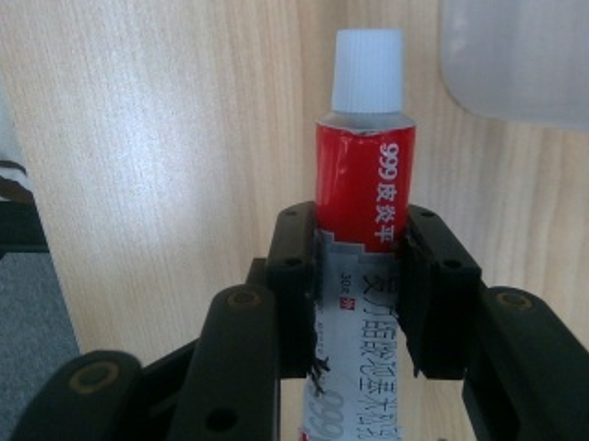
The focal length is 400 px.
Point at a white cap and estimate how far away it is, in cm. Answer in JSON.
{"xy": [368, 56], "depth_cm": 8.2}
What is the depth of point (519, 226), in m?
0.20
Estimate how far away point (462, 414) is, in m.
0.24
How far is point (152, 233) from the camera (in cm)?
17.9
